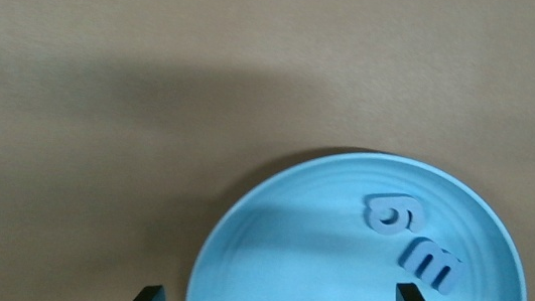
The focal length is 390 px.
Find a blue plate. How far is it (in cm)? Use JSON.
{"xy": [290, 296], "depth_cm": 24.1}
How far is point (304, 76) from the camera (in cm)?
22.7
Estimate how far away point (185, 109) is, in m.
0.226
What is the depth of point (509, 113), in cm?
23.6
